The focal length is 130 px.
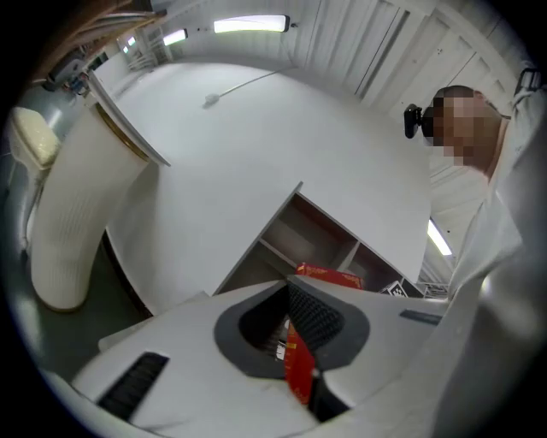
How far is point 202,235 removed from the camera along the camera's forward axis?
1.696ft

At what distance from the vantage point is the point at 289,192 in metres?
0.603

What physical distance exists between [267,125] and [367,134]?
756mm

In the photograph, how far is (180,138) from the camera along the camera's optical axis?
2.084 ft

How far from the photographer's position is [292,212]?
57.3cm

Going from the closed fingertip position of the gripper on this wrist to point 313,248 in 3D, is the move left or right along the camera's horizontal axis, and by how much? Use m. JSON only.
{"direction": "right", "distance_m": 0.141}

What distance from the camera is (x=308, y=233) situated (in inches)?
21.80

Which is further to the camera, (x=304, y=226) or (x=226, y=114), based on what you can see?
(x=226, y=114)

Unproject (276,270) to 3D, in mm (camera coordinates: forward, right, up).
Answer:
(496, -9, -219)

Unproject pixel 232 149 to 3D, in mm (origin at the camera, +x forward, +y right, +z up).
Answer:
(638, -255, 368)

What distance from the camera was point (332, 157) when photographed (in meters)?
0.679

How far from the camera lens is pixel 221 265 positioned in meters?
0.494

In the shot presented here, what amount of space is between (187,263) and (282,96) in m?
1.278

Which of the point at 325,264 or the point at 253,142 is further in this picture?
the point at 253,142

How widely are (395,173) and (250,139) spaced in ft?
3.282

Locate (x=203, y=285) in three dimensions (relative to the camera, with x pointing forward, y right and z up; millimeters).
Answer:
(464, -316, -292)

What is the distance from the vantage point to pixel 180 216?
526 mm

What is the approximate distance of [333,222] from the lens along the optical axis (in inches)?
17.83

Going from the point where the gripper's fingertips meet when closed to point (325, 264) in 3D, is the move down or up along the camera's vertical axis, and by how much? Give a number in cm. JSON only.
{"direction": "down", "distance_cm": 15.6}

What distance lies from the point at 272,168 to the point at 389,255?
77.9 centimetres

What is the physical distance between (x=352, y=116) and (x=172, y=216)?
142.6 cm

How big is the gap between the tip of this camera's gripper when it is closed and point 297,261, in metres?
0.436

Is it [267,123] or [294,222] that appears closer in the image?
[294,222]

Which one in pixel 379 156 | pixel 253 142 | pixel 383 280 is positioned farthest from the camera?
pixel 379 156

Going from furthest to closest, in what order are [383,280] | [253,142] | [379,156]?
1. [379,156]
2. [253,142]
3. [383,280]

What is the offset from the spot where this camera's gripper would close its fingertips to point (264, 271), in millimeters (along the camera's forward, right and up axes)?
(383, -65, -169)

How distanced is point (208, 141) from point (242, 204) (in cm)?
46.4
